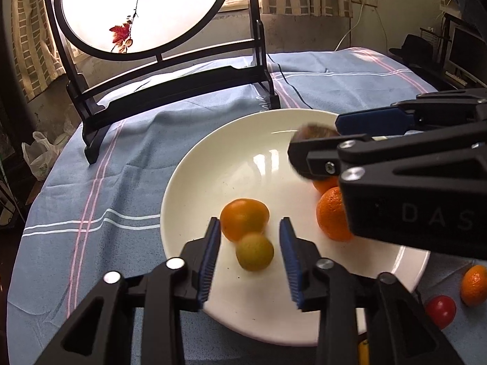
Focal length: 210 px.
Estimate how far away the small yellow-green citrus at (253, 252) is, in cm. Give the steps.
Real span ≈ 2.8 cm
Edges: (238, 262), (271, 242)
Span in the image = √((271 − 238)² + (262 − 242)²) = 39 px
Distance from the camera = focal length × real span ÷ span in the image = 210 × 2.8 ÷ 39 = 15.1 cm
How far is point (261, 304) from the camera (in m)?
0.14
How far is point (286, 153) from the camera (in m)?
0.25
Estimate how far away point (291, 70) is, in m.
0.45
